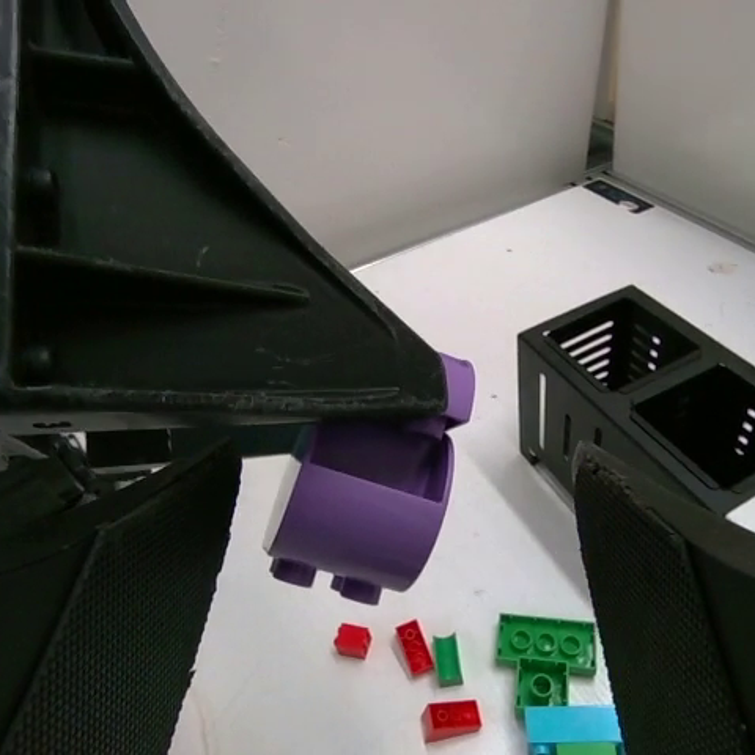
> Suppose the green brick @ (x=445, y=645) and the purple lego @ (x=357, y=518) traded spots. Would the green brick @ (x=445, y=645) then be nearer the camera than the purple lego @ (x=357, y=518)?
Yes
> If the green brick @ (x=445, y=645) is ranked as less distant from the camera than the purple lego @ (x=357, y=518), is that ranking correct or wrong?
Wrong
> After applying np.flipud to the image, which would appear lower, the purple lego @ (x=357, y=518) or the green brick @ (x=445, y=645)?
The purple lego
